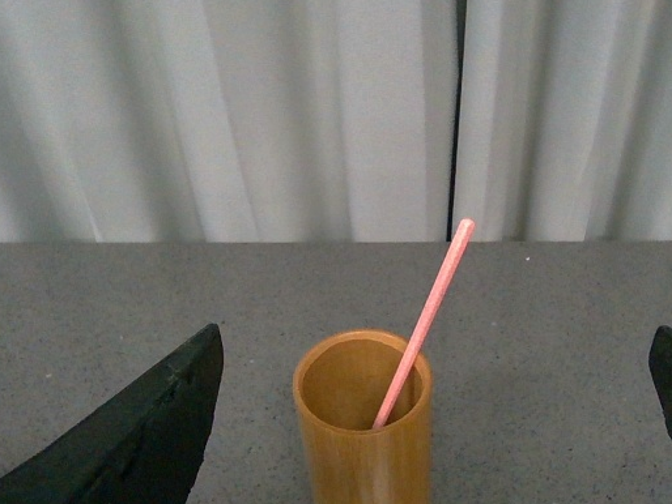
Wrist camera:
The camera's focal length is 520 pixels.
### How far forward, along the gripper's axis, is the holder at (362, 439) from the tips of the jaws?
Roughly 103mm.

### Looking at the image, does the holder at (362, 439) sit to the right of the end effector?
No

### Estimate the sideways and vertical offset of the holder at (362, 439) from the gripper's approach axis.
Left by 19mm, down by 165mm.

